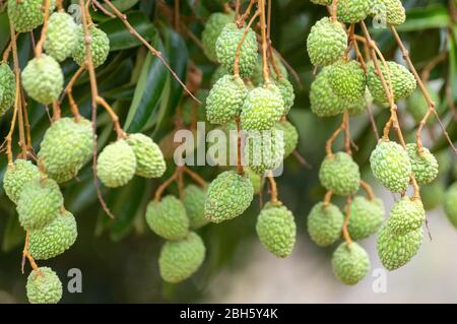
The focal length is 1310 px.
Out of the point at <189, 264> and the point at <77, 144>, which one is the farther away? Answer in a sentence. Checking the point at <189, 264> against the point at <77, 144>, the farther from the camera turns out to be the point at <189, 264>.
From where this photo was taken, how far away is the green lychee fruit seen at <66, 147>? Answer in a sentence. Along the camera's viewing axis, the green lychee fruit seen at <66, 147> is 725 mm out.
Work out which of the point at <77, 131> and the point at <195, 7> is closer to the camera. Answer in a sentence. Between the point at <77, 131> and the point at <195, 7>, the one that comes first in depth is the point at <77, 131>.
